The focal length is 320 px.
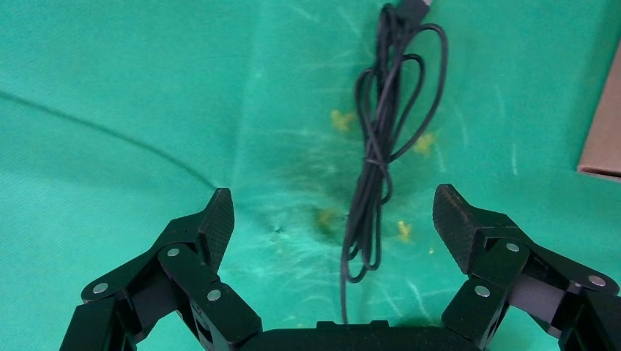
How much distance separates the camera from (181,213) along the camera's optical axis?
0.19m

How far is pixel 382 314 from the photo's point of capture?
23.0 centimetres

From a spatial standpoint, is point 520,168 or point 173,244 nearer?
point 173,244

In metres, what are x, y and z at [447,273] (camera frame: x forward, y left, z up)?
(0.233, -0.099, -0.069)

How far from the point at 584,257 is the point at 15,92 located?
397mm

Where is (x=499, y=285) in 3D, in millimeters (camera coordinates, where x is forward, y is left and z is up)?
(83, -49, -28)

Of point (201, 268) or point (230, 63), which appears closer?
point (201, 268)

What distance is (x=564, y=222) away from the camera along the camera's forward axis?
244 mm

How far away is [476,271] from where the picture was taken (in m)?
0.09

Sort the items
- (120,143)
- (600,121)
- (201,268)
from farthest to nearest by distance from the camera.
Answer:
(600,121), (120,143), (201,268)

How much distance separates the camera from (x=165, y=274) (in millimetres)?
98

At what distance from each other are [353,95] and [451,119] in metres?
0.07

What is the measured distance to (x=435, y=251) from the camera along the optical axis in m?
0.23

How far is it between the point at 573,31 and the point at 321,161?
19.1cm

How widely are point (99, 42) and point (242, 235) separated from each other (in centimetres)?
13.1

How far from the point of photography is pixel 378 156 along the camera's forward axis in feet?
0.59

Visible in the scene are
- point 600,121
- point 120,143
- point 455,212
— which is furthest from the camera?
point 600,121

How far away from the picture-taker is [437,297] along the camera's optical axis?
9.29 inches

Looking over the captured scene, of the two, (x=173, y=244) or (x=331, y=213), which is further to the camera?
(x=331, y=213)

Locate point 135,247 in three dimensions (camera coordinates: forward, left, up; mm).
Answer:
(187, 105, -40)

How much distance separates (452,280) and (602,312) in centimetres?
16.7

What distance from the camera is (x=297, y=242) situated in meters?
0.21

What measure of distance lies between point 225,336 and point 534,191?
245 millimetres
